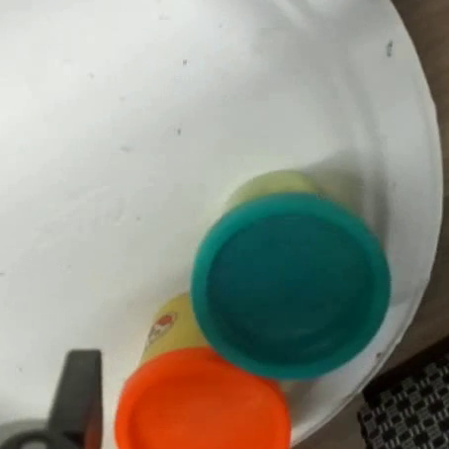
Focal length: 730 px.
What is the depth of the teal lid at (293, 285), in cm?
18.1
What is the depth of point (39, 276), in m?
0.246
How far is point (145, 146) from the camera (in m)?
0.225
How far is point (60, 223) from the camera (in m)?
0.237
